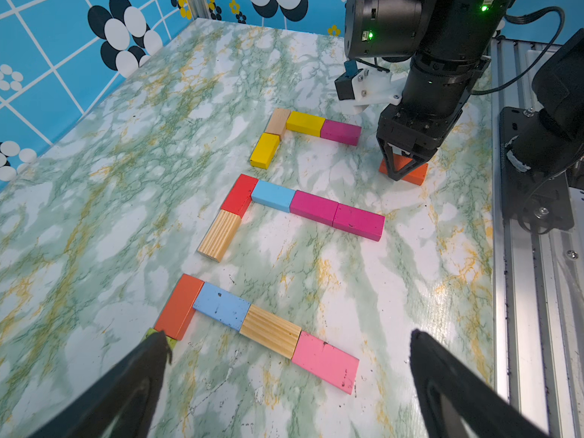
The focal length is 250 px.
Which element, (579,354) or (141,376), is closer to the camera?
(141,376)

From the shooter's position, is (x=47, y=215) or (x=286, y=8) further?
(x=286, y=8)

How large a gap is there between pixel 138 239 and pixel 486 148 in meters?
0.52

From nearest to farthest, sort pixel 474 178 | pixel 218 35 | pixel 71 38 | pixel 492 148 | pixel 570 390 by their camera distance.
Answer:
1. pixel 570 390
2. pixel 474 178
3. pixel 492 148
4. pixel 71 38
5. pixel 218 35

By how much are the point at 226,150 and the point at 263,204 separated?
125 mm

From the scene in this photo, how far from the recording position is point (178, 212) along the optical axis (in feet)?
1.18

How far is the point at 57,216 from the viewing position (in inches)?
14.37

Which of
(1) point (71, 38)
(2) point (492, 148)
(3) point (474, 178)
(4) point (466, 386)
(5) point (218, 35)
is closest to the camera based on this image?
(4) point (466, 386)

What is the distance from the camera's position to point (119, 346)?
282mm

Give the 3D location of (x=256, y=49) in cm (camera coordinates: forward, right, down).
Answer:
(55.7, -8.2, -36.5)

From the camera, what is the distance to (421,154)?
11.31 inches

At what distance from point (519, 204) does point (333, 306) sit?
0.26 m

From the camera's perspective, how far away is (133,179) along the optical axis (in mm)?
392

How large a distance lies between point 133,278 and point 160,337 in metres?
0.27

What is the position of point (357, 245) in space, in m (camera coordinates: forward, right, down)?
(0.324, 0.082, 0.030)

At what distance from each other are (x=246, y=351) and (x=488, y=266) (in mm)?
287

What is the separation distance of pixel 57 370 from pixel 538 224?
56.3 cm

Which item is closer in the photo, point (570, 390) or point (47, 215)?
point (570, 390)

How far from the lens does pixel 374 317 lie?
0.28 meters

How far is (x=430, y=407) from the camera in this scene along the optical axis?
0.289 feet

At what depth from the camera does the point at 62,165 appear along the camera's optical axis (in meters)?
0.41

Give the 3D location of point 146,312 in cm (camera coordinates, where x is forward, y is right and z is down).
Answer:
(29.7, -17.1, 10.2)

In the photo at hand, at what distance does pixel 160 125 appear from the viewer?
449mm
